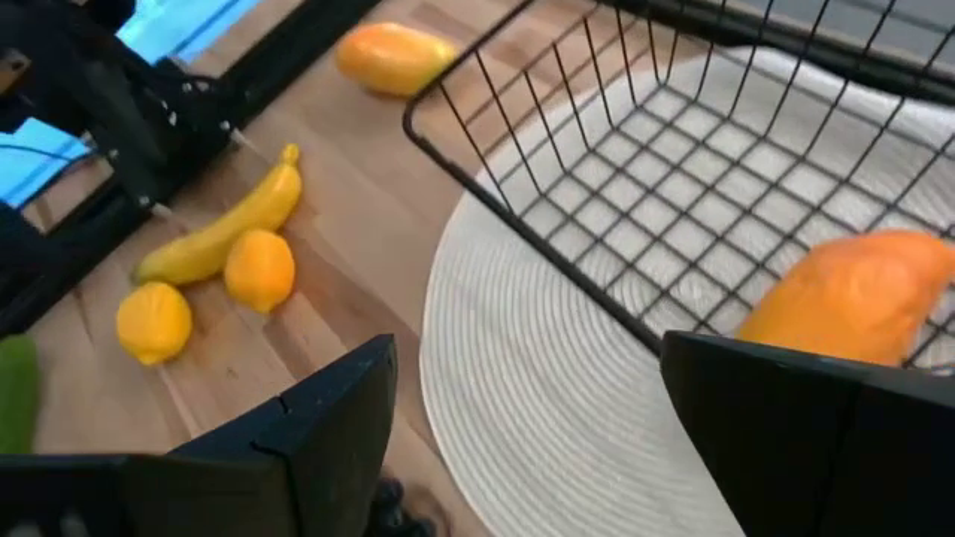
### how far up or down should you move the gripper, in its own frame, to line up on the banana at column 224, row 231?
56 mm down

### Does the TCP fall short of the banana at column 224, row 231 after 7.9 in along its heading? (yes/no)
Yes

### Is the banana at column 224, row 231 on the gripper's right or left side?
Left

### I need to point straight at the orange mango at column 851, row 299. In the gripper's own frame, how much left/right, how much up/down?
158 mm right, 35 mm down

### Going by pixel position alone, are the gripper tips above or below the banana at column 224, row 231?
Below

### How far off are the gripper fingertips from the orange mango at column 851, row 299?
195 mm

